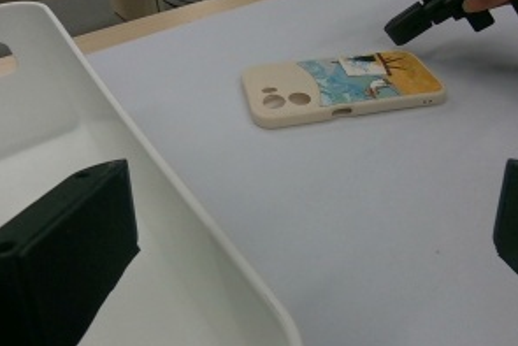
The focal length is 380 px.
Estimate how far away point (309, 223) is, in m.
0.23
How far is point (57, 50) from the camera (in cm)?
23.4
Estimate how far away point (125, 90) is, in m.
0.34
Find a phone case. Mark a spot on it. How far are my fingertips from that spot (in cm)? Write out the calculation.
Where the fingertips would meet: pixel (315, 171), depth ~ 11.4 cm
Phone case: pixel (313, 90), depth ~ 31.6 cm
Ahead = object depth - fingertip depth = 31.6 - 11.4 = 20.2 cm
Right of the fingertips ~ 1.5 cm
Down from the fingertips ~ -5.4 cm
Straight-line distance = sqrt(ahead**2 + right**2 + down**2) = sqrt(20.2**2 + 1.5**2 + (-5.4)**2) = 21.0 cm
